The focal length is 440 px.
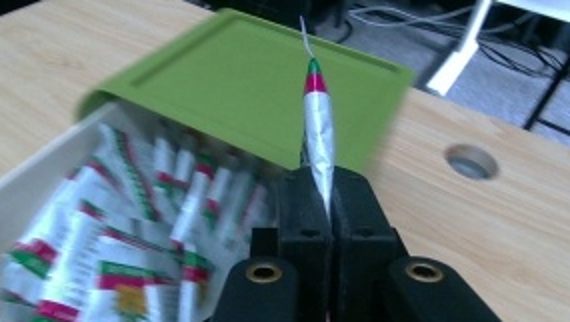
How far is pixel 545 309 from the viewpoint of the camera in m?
0.30

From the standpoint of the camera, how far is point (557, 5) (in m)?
1.65

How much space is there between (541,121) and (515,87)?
294 mm

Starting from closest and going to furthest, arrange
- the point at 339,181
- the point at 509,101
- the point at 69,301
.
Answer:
the point at 339,181 → the point at 69,301 → the point at 509,101

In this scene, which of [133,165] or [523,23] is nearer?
[133,165]

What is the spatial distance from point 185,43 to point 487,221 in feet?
0.89

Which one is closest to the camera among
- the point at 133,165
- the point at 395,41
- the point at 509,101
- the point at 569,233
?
the point at 133,165

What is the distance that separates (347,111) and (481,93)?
5.194 ft

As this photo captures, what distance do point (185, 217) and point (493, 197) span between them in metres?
0.28

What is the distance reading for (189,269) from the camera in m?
0.19

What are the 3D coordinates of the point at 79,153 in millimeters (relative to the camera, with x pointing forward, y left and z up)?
(220, 106, 4)

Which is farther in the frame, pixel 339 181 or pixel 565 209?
pixel 565 209

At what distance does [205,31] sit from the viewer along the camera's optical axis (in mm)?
277

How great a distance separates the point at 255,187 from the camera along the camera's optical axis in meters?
0.23

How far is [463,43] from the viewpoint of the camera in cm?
181.5

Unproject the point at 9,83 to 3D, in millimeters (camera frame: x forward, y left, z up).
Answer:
(427, 274, 77)

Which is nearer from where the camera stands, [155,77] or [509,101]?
[155,77]

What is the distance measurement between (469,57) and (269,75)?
1.76m

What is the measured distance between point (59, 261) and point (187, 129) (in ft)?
0.34

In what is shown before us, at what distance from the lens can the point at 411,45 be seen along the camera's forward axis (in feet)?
6.13

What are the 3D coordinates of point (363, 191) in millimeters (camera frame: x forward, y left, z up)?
(98, -18, -7)

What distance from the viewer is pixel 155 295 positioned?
7.05 inches

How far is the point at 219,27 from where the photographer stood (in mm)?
287
